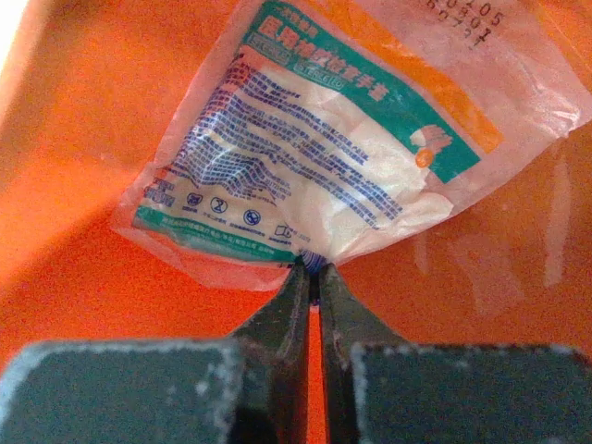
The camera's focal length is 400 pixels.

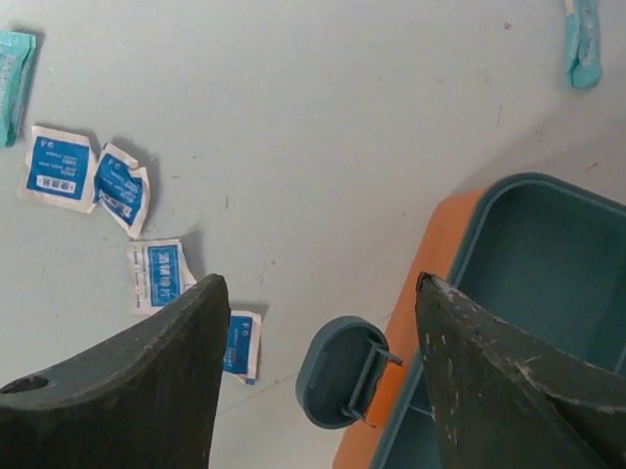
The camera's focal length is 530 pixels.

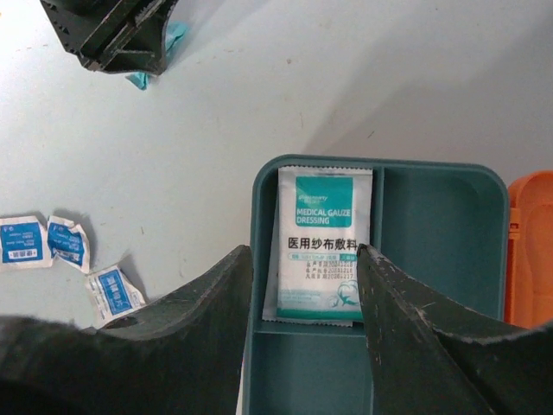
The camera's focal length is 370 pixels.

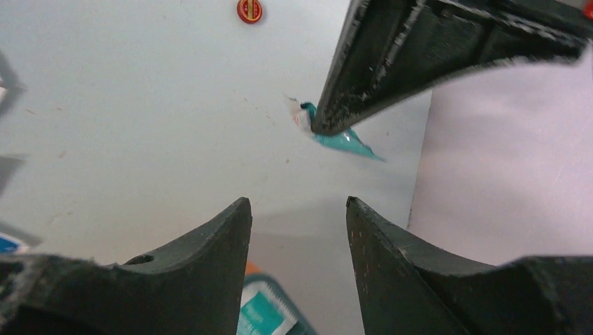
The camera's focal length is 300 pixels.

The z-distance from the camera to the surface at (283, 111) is 345 mm.
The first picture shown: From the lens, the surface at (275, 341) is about 77 mm away.
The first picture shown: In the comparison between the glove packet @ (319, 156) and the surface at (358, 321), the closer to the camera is the surface at (358, 321).
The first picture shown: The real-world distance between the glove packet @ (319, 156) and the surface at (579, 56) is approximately 92 mm.
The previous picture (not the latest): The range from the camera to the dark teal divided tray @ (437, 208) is 235 mm.
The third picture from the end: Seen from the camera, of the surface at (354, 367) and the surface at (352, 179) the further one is the surface at (352, 179).
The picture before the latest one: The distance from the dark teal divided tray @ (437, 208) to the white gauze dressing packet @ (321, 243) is 79 mm.
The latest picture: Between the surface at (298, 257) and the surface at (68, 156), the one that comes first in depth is the surface at (68, 156).
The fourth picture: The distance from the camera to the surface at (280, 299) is 221 mm.
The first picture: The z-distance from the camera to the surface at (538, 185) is 144 mm.
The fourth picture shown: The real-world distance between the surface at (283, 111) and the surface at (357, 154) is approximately 129 mm.
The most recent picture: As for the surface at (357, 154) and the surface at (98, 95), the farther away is the surface at (357, 154).
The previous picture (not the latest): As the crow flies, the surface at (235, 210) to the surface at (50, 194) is 177 mm.
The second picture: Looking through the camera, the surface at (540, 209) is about 223 mm away.
